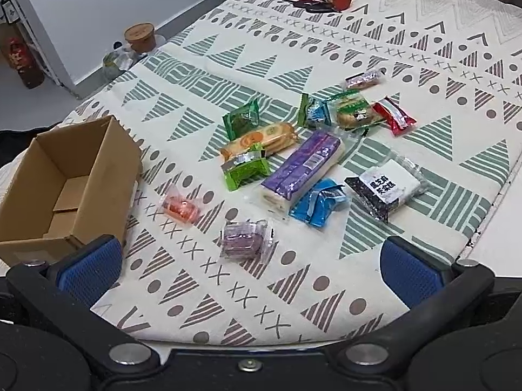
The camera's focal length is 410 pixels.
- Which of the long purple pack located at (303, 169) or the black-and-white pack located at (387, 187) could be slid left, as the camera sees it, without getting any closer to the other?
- The long purple pack.
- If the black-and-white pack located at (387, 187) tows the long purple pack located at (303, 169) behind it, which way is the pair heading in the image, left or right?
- Right.
